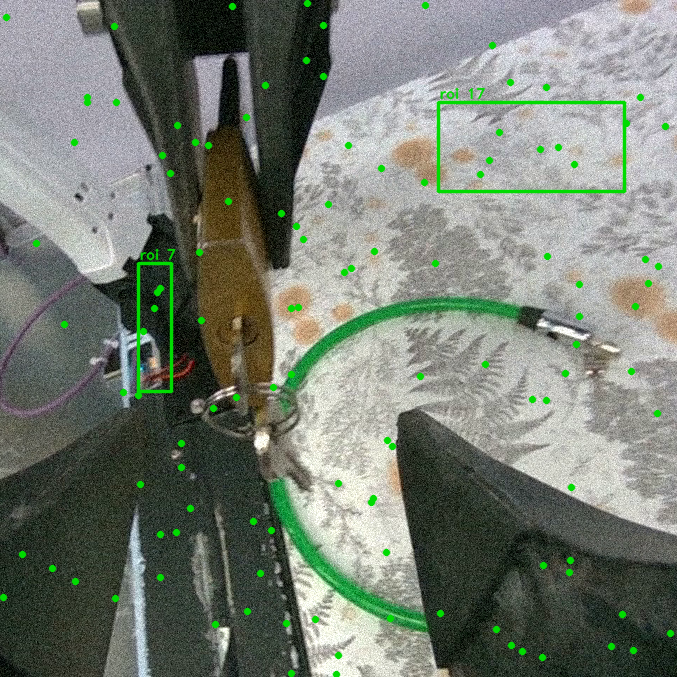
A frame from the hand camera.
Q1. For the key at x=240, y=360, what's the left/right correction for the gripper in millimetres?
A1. left: 7

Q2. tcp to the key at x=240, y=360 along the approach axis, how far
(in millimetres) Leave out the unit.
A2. 7

